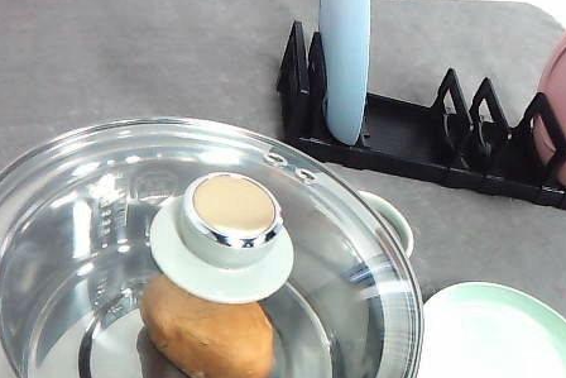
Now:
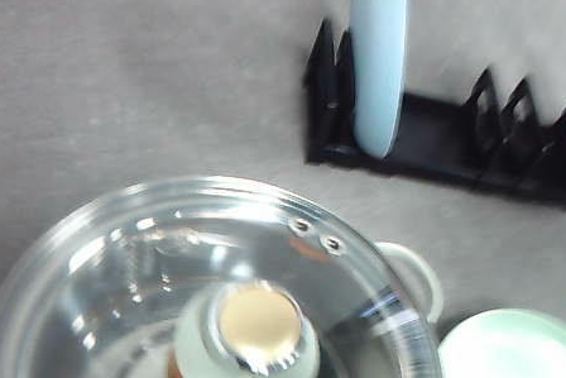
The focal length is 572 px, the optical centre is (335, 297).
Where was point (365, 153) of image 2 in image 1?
[337, 140]
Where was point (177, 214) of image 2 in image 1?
[157, 154]
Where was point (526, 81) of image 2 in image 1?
[488, 81]
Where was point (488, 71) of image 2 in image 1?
[451, 70]
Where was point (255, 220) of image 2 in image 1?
[229, 162]
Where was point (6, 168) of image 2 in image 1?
out of view
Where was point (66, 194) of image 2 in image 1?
hidden
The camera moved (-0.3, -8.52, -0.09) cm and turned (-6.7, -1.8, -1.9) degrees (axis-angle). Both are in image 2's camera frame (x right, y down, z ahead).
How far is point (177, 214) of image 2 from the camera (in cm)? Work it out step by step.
Match in image 1: (157, 154)
Lens distortion: small
With the camera's turn undone = (157, 154) rotated by (6.7, 1.8, 1.9) degrees = (176, 76)
Shift in y = 76 - 214 = -138 px
Pixels from centre = 76 - 297 = -221 px
Depth = (focal length * move down - pixels from centre * move ahead) / shift = (572 * (-8.52) - (-221) * (-0.09)) / (-138) = (-4873.44 - 19.89) / (-138) = -4893.33 / (-138) = 35.5 cm
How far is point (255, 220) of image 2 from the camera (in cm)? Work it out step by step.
Match in image 1: (229, 162)
Lens distortion: small
With the camera's turn undone = (229, 162) rotated by (6.7, 1.8, 1.9) degrees = (250, 87)
Shift in y = 87 - 220 = -133 px
Pixels from centre = 87 - 297 = -210 px
Depth = (focal length * move down - pixels from centre * move ahead) / shift = (572 * (-8.52) - (-210) * (-0.09)) / (-133) = (-4873.44 - 18.9) / (-133) = -4892.34 / (-133) = 36.8 cm
